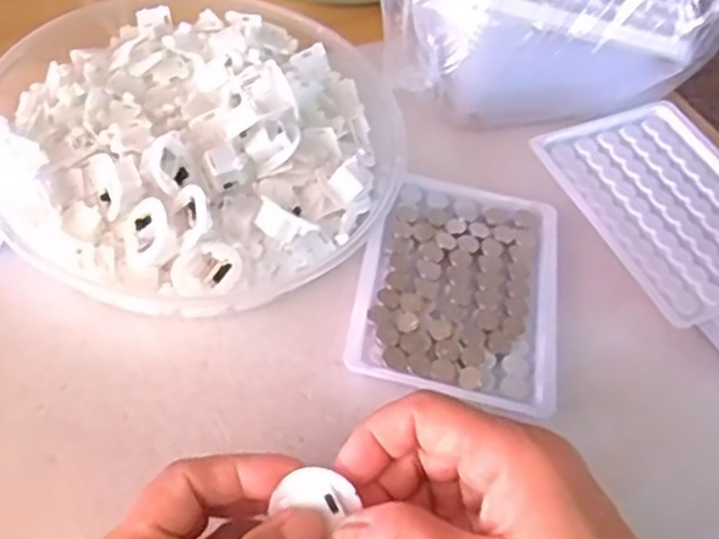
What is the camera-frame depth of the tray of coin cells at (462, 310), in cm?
39.4
